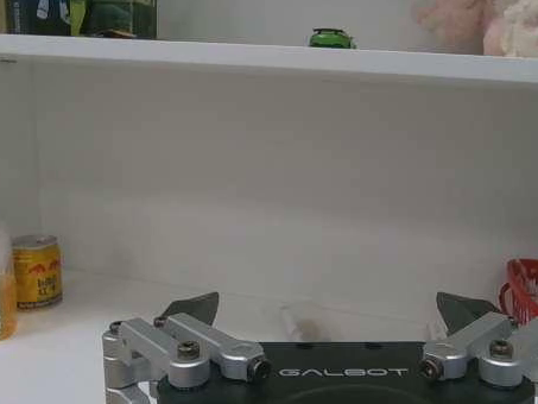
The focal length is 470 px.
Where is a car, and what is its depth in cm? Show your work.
Position in the image: (330, 38)
Endpoints: (310, 38), (352, 38)
Size in pixels = 352 - 310 = 42 px
Actual size ≈ 3.9 cm
Distance from the camera = focal length × actual size / size in pixels = 470 × 3.9 / 42 = 43.6 cm
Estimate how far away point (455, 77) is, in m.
0.368
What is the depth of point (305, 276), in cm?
68.1
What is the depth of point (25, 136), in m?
0.708
